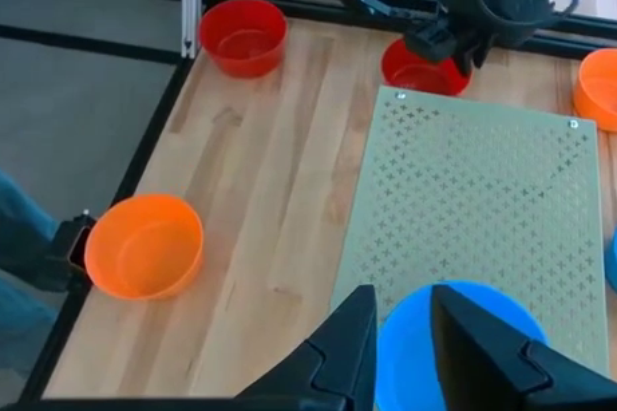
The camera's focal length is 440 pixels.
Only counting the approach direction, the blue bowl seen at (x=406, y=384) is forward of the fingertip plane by 12.7 centimetres.
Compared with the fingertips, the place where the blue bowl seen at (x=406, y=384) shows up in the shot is lower.
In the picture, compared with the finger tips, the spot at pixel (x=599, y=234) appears higher.
